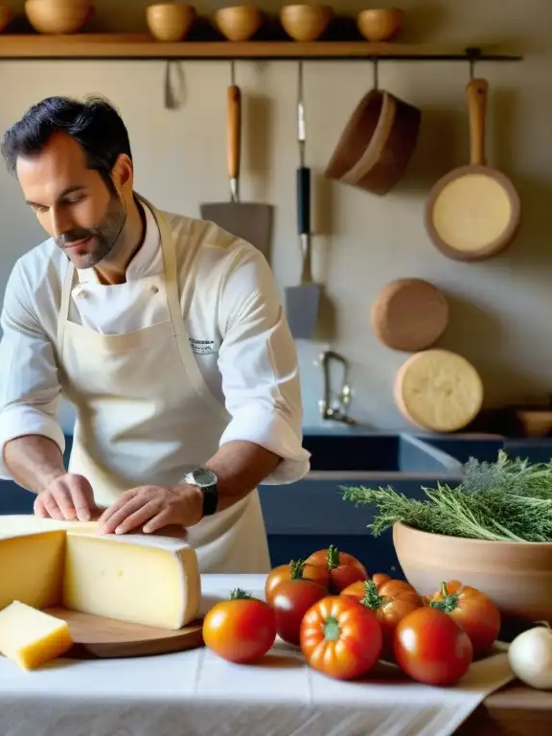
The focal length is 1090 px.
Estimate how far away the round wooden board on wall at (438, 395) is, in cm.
330.7
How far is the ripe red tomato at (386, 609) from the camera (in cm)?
134.8
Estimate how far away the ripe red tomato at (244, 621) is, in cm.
133.8
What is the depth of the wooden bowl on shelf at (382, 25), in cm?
320.9
